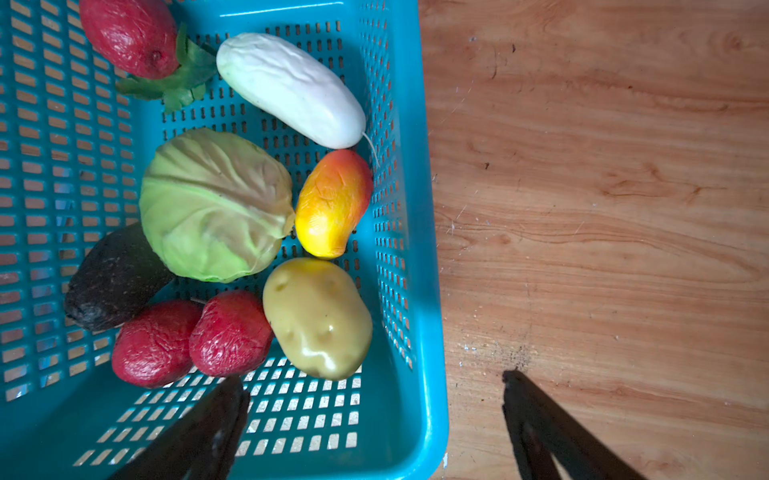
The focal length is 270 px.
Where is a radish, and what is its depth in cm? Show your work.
Location: (268, 71)
Edges: (222, 43), (364, 130)
Size in the image = sqrt((364 - 222)^2 + (130 - 43)^2) = 167 px
True size: about 12.3 cm
Depth = focal length * true size / size in the image = 270 * 12.3 / 167 = 19.9 cm
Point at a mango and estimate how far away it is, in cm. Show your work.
Location: (335, 195)
Edges: (306, 251), (357, 154)
Size in the image = sqrt((357 - 306)^2 + (251 - 154)^2) = 110 px
True size: about 7.8 cm
Depth = focal length * true size / size in the image = 270 * 7.8 / 110 = 19.1 cm
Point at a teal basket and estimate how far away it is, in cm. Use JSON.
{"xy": [367, 425], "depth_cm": 16.2}
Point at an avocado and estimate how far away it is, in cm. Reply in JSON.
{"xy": [121, 275], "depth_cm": 18.1}
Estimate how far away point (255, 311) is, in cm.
20.3
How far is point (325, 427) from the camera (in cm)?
16.5
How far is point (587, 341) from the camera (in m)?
0.24
